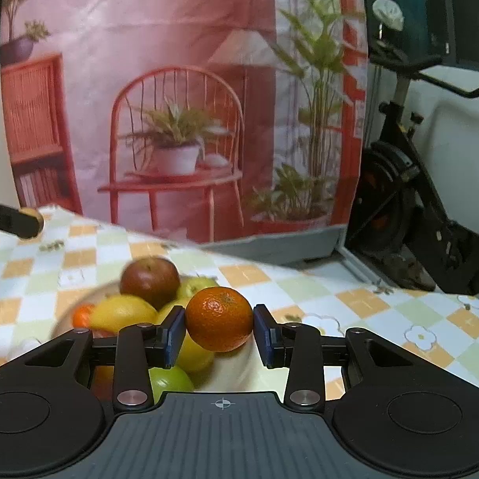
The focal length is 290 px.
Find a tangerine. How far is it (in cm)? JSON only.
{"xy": [218, 316], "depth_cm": 12.8}
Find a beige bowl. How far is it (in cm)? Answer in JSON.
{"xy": [229, 370], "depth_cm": 24.0}
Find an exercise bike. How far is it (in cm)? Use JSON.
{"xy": [397, 208], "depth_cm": 99.6}
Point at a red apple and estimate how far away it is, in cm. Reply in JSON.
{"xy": [150, 277], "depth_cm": 28.2}
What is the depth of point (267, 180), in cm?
99.7
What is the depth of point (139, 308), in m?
0.242
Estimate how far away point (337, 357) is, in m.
0.087
